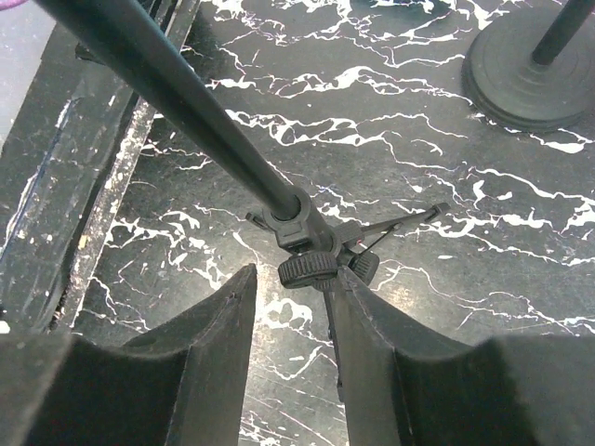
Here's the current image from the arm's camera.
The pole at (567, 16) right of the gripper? Yes
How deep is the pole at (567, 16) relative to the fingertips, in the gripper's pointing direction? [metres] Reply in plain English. Along the gripper's pointing direction, the pole at (567, 16) lies ahead of the fingertips by 0.188 m.
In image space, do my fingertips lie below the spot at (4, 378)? No.
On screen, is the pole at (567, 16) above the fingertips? Yes.
